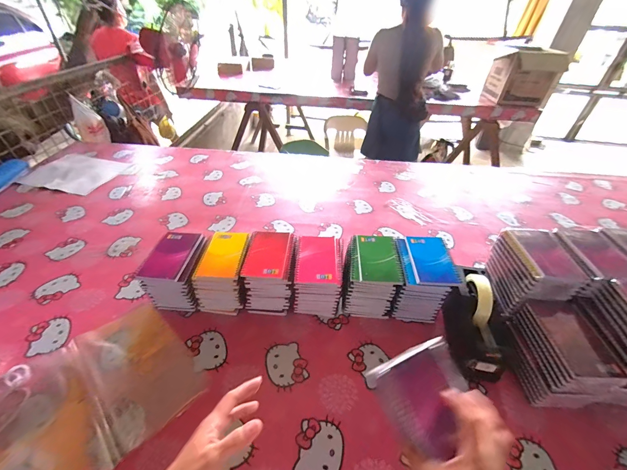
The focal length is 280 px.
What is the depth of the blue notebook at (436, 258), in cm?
57.4
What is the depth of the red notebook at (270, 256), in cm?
58.2
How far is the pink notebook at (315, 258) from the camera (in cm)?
57.5
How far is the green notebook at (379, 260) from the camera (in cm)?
57.4
